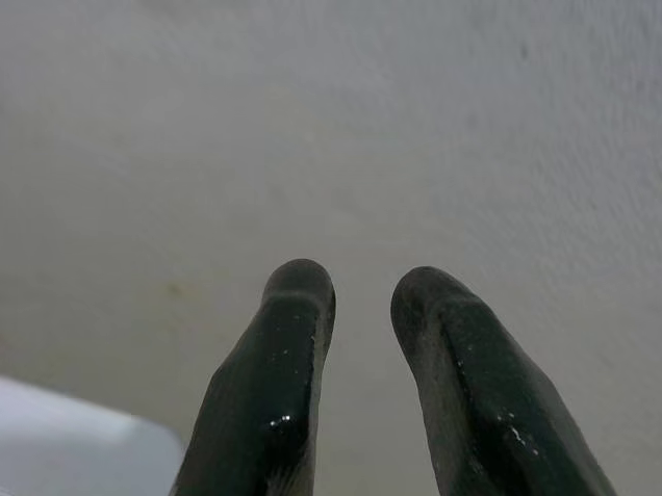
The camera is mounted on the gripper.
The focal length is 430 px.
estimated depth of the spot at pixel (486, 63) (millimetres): 164
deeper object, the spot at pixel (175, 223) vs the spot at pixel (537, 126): spot at pixel (175, 223)
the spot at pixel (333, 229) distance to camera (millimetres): 224
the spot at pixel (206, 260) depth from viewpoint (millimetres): 263
